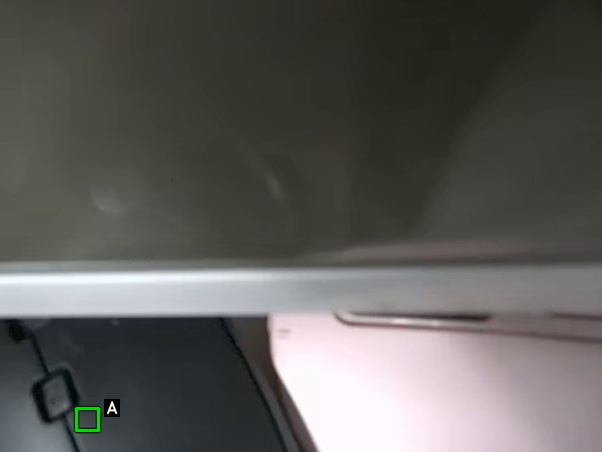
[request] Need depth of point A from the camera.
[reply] ~9.1 centimetres.
